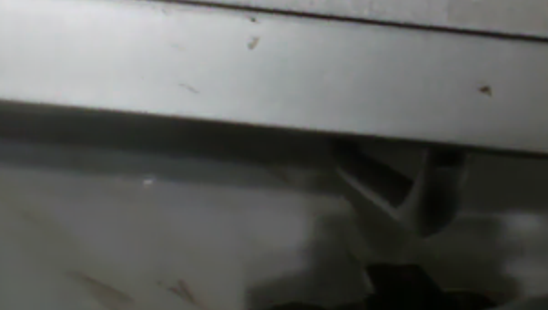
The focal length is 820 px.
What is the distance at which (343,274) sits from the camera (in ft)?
1.474

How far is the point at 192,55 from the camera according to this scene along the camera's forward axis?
16.7 cm

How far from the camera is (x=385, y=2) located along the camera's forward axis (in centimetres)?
16.8

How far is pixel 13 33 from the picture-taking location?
0.535 feet

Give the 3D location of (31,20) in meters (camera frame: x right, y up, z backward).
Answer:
(-0.049, 0.027, -0.163)

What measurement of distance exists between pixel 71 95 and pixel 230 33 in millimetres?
35

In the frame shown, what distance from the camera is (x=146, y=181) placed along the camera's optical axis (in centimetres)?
43.4

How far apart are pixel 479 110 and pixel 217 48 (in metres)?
0.057

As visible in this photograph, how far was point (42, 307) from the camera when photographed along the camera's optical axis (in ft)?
1.429

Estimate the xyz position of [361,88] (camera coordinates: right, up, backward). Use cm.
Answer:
(1.8, 1.4, -17.1)

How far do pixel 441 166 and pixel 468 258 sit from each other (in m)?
0.249

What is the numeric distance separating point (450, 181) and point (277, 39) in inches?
3.10

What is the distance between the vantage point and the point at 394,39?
170 mm

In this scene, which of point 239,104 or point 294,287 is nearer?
point 239,104

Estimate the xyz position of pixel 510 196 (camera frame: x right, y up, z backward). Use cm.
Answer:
(12.8, -2.2, -45.3)

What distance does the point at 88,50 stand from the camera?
16.5 centimetres

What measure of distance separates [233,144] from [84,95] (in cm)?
27.0

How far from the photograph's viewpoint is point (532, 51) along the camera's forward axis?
0.567 feet

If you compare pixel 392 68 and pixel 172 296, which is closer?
pixel 392 68

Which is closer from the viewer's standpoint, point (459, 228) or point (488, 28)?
point (488, 28)

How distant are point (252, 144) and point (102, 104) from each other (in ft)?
0.888
